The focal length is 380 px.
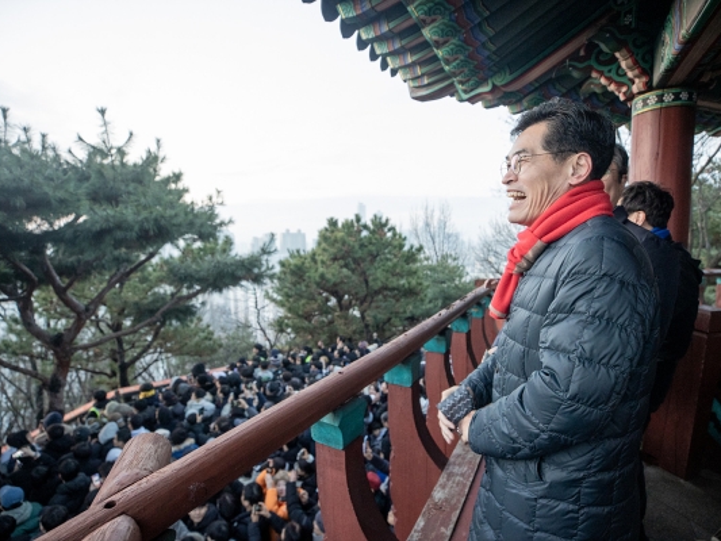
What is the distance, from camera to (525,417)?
2.70 ft

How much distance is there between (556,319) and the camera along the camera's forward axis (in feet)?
2.73

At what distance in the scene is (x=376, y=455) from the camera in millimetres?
4469

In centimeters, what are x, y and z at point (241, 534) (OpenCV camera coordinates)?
(-120, 267, 387)

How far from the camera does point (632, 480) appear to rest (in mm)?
915

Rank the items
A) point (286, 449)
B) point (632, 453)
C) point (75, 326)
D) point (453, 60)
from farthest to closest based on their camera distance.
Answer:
point (75, 326), point (286, 449), point (453, 60), point (632, 453)

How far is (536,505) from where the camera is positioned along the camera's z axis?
90 cm

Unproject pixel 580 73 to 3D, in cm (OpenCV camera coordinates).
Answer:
(167, -149, 287)

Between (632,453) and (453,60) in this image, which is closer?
(632,453)

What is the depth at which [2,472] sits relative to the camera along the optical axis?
478 cm

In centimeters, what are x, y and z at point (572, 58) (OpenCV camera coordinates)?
(158, -157, 280)

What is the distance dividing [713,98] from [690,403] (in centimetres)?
241

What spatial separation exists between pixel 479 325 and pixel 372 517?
2.24 meters

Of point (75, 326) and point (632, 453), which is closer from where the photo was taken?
point (632, 453)

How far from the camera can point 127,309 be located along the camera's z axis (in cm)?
1195

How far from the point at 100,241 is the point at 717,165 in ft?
52.9

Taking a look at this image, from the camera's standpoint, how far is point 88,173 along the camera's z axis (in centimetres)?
862

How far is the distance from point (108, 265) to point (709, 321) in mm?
10341

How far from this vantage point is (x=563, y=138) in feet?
3.27

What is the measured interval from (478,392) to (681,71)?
2.73 m

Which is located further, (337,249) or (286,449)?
(337,249)

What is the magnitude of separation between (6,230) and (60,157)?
196cm

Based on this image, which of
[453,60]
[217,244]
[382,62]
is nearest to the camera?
[453,60]
